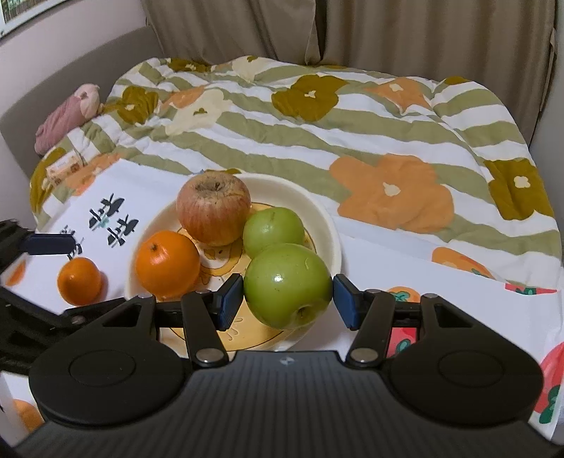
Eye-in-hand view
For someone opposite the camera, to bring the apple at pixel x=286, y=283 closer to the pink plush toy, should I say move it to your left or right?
Right.
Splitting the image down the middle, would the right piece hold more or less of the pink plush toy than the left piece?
Less.
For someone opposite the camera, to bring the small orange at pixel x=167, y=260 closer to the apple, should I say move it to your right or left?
Left.
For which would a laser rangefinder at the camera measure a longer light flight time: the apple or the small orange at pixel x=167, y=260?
The small orange.
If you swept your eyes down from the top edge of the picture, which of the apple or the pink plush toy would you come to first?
The pink plush toy.
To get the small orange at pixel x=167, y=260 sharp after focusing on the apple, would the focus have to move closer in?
No.
